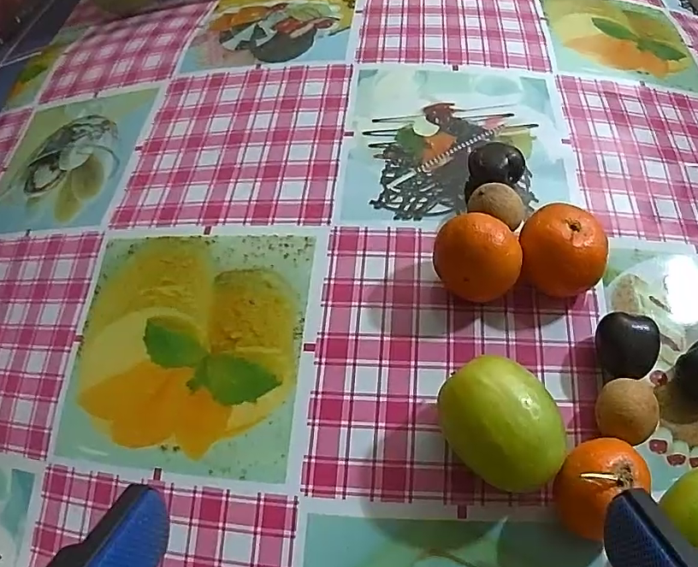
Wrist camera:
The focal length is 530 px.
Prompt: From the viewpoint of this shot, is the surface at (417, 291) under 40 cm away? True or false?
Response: True.

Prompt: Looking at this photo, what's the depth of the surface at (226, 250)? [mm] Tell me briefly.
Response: Measured from the camera, the surface at (226, 250) is 250 mm away.

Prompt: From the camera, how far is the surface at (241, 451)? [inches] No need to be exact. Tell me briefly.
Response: In this image, the depth of the surface at (241, 451) is roughly 8 in.

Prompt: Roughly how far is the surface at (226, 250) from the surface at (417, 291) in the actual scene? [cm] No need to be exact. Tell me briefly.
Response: The Euclidean distance from the surface at (226, 250) to the surface at (417, 291) measures 9 cm.

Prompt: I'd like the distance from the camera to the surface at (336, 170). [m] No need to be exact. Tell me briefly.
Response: Looking through the camera, the surface at (336, 170) is about 0.27 m away.

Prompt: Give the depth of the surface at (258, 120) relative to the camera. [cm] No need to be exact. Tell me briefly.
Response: The range from the camera to the surface at (258, 120) is 29 cm.

